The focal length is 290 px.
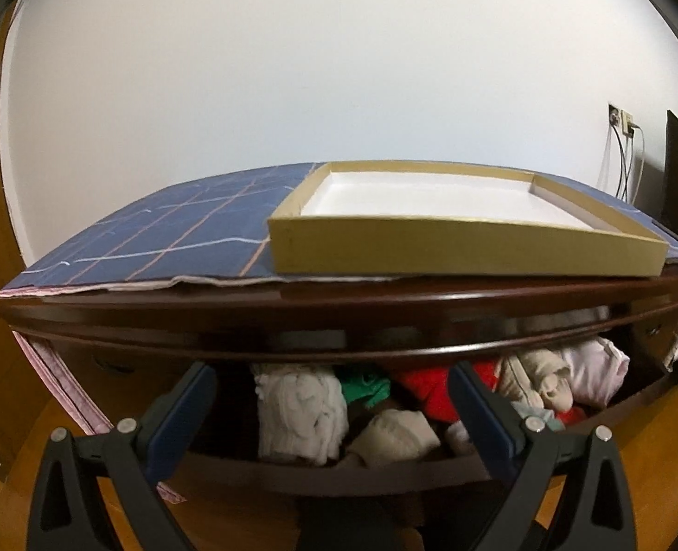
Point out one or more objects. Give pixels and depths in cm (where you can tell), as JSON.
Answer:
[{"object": "drawer", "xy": [385, 470]}, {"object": "shallow cardboard tray", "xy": [469, 250], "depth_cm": 13.3}, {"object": "checked cloth", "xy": [176, 241], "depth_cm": 22.0}]

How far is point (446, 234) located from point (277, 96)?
603 mm

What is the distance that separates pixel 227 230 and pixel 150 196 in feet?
1.714

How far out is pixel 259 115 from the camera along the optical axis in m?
0.571

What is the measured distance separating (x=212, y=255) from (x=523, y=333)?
0.691 ft

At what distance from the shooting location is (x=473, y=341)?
0.155 m

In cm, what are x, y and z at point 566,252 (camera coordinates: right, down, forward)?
(13.4, -1.4, 12.8)

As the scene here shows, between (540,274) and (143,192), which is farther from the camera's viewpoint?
(143,192)

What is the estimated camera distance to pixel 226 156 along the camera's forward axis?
0.616 meters

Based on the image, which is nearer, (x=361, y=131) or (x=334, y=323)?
(x=334, y=323)

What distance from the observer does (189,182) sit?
64.0 cm

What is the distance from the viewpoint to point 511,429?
60 millimetres

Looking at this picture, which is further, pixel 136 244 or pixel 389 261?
pixel 136 244

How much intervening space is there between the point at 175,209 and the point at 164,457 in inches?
14.62

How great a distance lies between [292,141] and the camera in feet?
1.991

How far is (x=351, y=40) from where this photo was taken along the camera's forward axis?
0.480m

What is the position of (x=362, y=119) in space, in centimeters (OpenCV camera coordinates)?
(5.6, -35.5, 58.3)

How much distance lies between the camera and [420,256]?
0.137 metres
